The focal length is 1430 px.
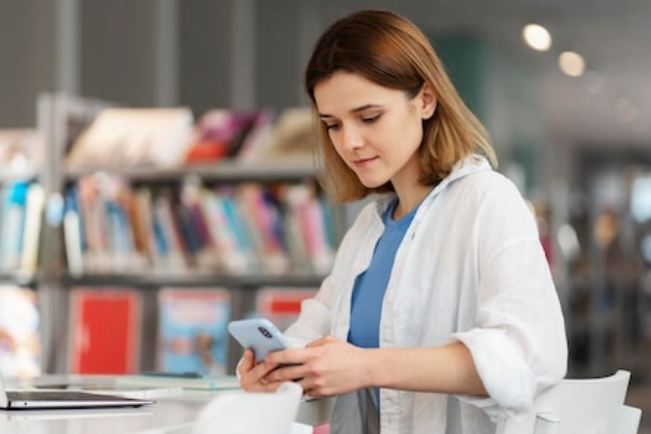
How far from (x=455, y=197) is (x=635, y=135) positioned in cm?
1875

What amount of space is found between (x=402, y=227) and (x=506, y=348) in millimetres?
405

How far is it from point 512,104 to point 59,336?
10799 millimetres

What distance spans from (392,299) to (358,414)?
0.72 feet

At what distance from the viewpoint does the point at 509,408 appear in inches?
74.2

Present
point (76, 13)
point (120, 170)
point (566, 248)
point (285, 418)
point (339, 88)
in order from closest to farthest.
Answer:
point (285, 418), point (339, 88), point (120, 170), point (76, 13), point (566, 248)

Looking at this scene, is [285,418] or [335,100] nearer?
[285,418]

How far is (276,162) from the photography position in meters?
5.27

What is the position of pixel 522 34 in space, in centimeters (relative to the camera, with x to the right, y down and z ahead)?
(191, -177, 1388)

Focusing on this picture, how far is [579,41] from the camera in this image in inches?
561

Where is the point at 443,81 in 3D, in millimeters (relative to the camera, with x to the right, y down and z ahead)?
(180, -207, 2182)

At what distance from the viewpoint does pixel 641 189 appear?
22.7m

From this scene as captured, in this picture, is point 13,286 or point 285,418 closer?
point 285,418

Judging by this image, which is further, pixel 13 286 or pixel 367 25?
pixel 13 286

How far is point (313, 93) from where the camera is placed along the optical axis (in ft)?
7.35

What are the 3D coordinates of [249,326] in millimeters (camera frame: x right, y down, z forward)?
(-104, 151, 1967)

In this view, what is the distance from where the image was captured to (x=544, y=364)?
1920 millimetres

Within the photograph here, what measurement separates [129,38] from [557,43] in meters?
4.95

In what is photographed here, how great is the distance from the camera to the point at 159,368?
5.45 m

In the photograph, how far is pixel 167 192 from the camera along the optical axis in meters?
5.54

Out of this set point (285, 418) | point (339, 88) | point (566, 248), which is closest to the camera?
point (285, 418)

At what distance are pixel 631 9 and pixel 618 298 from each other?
2.73 meters

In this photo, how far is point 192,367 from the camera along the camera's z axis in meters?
5.35
